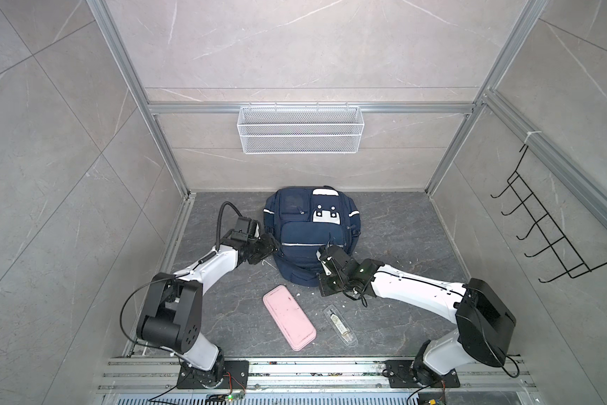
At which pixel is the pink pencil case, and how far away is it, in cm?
(297, 328), 80.9 cm
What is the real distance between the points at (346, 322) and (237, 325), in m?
0.358
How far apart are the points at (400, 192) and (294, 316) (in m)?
0.778
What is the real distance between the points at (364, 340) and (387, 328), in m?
0.090
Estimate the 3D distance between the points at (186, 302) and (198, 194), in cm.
87.1
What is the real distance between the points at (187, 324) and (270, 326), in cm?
44.3
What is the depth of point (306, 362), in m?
0.782
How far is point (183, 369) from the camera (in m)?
0.754
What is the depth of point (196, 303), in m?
0.460
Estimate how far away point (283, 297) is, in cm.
87.5
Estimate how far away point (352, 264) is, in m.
0.665
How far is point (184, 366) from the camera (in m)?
0.759
